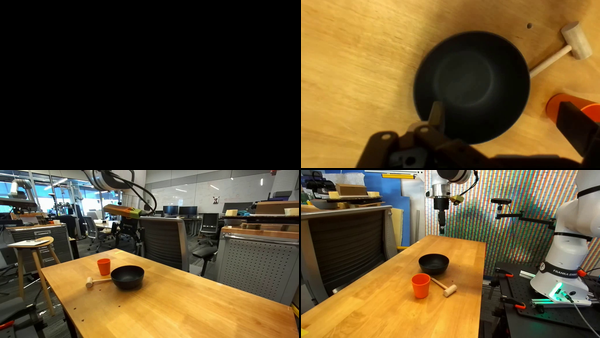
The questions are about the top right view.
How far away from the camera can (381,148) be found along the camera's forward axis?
100mm

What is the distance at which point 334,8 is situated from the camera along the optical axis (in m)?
0.311

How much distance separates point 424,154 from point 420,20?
0.256 m

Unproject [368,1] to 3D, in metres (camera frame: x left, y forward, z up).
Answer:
(0.117, 0.313, 0.119)

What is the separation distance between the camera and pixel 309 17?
0.310 metres

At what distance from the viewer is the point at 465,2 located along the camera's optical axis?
12.95 inches

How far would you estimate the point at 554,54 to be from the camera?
0.370m

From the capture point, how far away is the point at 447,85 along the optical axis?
355mm

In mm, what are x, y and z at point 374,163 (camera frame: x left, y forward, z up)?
(31, 90, -33)

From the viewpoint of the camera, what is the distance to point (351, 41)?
32.5 cm

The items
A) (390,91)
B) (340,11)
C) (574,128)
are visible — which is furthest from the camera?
(390,91)

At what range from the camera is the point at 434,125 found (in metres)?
0.125

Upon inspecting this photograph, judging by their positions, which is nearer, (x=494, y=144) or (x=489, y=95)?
(x=489, y=95)

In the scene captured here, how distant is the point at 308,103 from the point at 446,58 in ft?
0.738

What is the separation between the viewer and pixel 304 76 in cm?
33.1

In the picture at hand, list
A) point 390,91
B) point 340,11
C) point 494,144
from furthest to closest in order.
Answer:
point 494,144 > point 390,91 > point 340,11

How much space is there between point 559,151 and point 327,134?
44.1cm

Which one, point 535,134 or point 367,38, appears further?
point 535,134

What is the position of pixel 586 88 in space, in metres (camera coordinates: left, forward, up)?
(-0.266, 0.399, -0.009)

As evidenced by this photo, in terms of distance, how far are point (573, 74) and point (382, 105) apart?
0.350m

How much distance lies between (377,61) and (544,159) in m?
0.298

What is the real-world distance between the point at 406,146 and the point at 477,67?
0.259 meters

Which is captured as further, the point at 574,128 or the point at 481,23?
the point at 481,23
